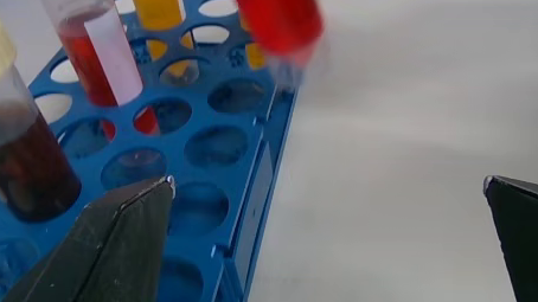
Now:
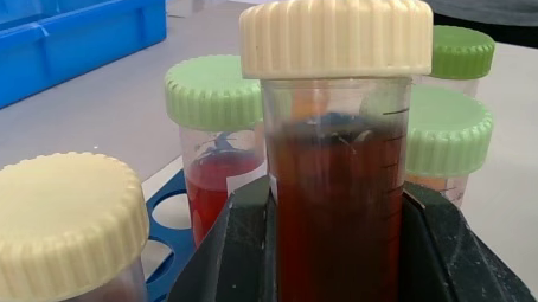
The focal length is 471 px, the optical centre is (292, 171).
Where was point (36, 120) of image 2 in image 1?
out of view
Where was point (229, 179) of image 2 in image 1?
[87, 24]
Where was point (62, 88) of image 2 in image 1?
out of view
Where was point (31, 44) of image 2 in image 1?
out of view
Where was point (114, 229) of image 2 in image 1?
out of view
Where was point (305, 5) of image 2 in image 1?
out of view
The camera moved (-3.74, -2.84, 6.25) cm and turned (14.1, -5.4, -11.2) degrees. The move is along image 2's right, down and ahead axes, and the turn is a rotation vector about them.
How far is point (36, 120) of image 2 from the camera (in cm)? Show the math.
In image 1: out of view, so can't triangulate
Estimated depth ~ 38.2 cm
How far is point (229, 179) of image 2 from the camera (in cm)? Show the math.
In image 1: (87, 24)
Lens distortion: small
Corrected for the turn = (87, 24) rotated by (-14.1, 5.4, 11.2) degrees = (165, 117)
Shift in x = 165 - 229 = -64 px
Pixels from centre = 165 - 292 = -127 px
Depth = (focal length * move right - pixels from centre * move ahead) / shift = (471 * (-3.74) - (-127) * 6.25) / (-64) = (-1761.54 - (-793.75)) / (-64) = -967.79 / (-64) = 15.1 cm
